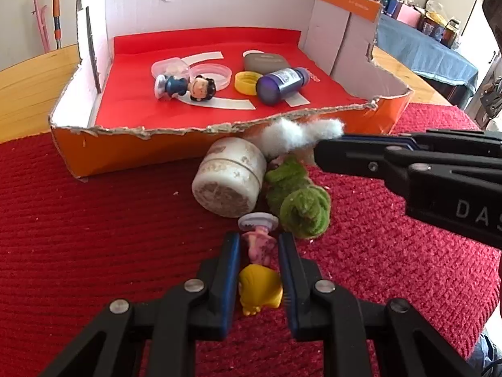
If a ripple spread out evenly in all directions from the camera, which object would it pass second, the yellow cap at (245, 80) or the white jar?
The yellow cap

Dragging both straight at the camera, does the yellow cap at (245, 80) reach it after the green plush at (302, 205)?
Yes

